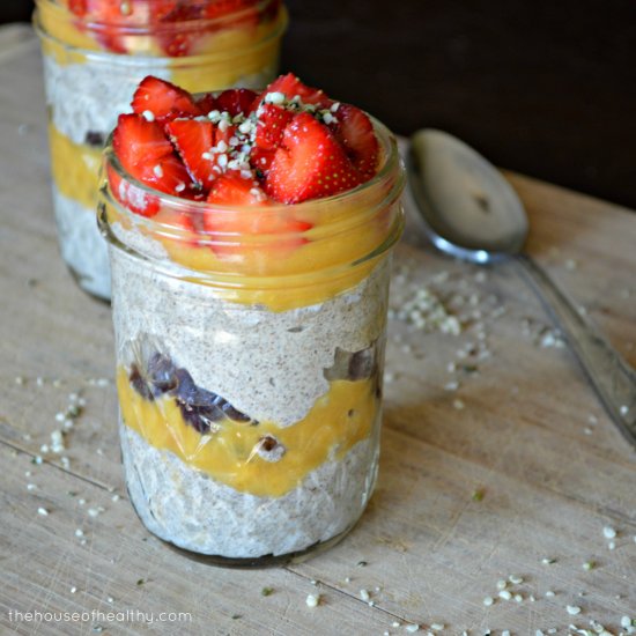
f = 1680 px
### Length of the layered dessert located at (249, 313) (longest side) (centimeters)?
Around 12.9 centimeters, longest side.

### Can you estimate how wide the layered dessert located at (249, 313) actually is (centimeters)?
Looks like 7.5 centimeters.

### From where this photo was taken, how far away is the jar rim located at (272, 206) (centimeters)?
The camera is 44.0 centimeters from the jar rim located at (272, 206).

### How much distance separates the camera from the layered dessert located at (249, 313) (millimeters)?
Approximately 451 millimeters.

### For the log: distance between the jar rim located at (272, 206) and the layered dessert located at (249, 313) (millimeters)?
approx 31 millimeters

